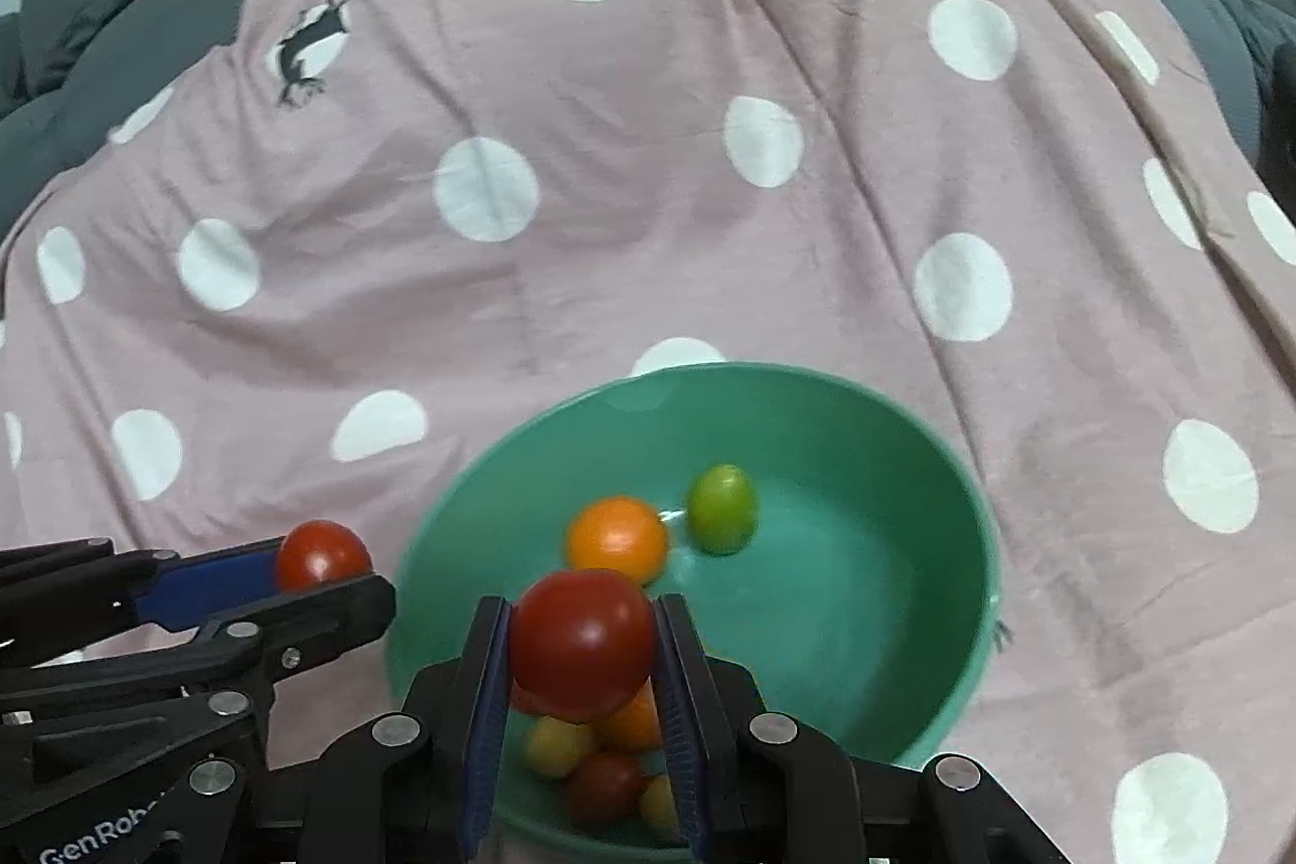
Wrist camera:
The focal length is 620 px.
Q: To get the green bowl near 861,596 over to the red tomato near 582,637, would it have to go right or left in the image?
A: left
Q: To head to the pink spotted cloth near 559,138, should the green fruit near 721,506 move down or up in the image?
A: up
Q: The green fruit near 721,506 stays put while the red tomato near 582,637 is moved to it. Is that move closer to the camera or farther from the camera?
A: farther
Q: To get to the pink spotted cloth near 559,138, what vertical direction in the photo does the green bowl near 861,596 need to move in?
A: up
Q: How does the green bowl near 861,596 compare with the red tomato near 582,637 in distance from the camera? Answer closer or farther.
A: farther
